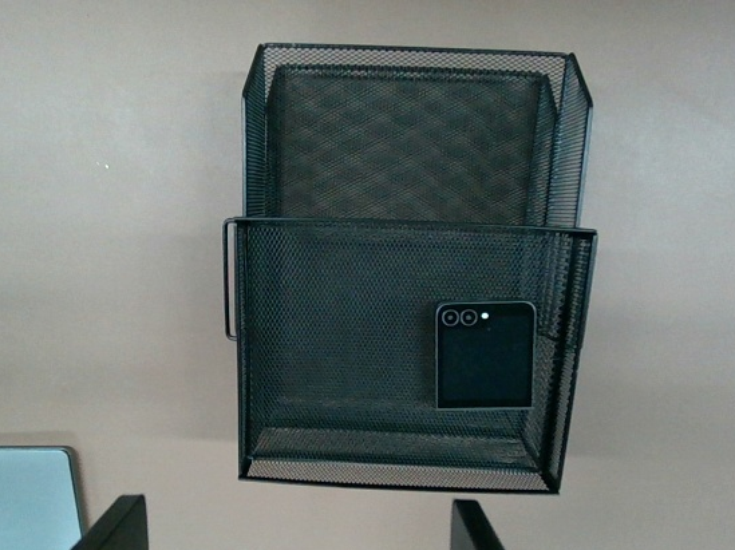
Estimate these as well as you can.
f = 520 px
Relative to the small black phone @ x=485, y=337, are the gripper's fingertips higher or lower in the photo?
lower
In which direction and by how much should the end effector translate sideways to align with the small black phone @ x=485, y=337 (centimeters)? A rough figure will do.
right: 12 cm
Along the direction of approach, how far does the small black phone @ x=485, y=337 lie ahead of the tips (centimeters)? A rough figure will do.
22 cm
